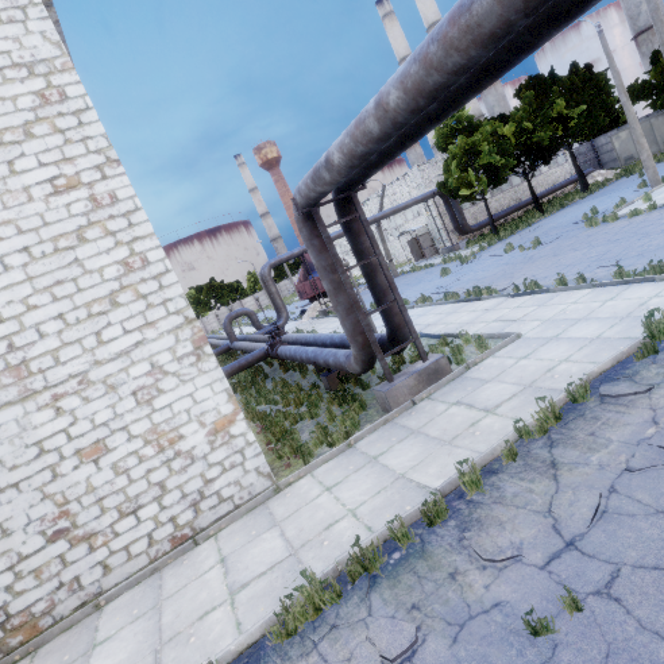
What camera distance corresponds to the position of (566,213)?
2795cm

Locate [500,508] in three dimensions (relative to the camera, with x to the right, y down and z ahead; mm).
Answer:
(2069, 2144, 5483)

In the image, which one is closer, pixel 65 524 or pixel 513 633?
pixel 513 633

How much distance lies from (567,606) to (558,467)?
2.13 m

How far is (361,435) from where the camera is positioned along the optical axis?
29.8ft

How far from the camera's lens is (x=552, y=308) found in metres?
11.6

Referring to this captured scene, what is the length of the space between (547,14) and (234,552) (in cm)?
820

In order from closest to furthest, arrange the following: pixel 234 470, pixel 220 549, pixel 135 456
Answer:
pixel 220 549, pixel 135 456, pixel 234 470

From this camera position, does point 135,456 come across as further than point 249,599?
Yes

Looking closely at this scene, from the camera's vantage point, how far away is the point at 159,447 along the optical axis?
8.15 meters

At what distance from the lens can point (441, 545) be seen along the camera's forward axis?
17.5ft

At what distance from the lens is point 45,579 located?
7526 mm

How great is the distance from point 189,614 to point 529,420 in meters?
5.63

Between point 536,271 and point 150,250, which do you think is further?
point 536,271

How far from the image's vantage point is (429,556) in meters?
5.25

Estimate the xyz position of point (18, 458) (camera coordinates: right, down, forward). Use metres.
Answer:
(-5.26, 2.09, 7.36)

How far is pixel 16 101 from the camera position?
7289 millimetres

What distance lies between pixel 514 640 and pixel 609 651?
0.72m

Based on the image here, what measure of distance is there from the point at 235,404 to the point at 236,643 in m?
4.19

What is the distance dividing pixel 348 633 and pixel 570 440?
3.78m

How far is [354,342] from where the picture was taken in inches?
389

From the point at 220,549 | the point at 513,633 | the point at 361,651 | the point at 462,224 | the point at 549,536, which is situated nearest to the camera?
the point at 513,633

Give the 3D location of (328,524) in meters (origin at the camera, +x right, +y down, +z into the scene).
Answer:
(-0.05, 2.89, 6.77)
